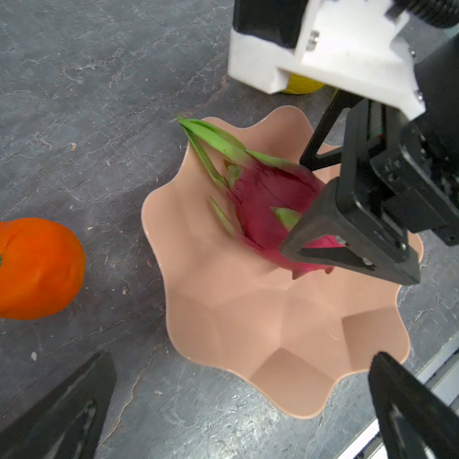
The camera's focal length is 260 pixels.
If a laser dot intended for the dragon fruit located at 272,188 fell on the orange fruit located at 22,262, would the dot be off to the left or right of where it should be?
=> left
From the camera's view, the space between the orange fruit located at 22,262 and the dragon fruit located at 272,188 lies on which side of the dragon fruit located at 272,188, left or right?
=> left
